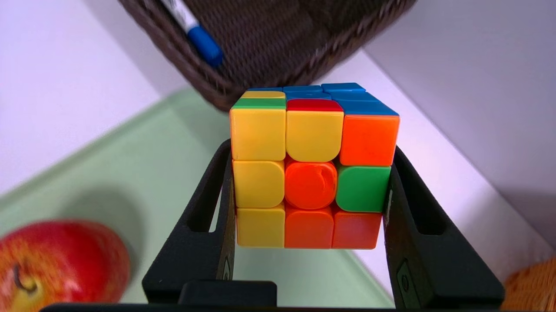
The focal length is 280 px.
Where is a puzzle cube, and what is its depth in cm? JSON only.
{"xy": [313, 114], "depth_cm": 9.9}
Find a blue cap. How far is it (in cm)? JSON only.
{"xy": [205, 44], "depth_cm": 25.8}
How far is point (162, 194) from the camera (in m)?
0.244
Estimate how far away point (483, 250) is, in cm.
27.1
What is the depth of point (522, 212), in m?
0.283
